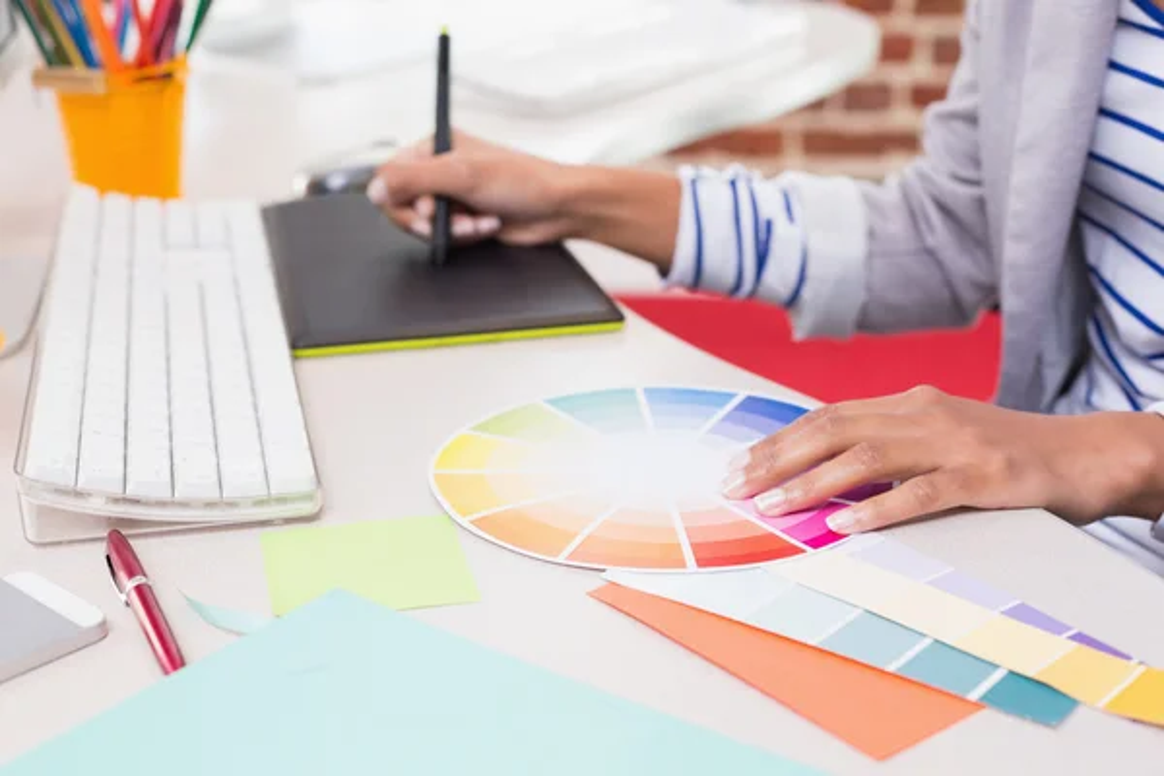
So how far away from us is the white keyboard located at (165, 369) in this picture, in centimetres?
99.4

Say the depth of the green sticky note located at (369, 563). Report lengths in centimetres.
87.8

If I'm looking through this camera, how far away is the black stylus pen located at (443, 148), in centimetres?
120.3

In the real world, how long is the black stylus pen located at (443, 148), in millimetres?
130

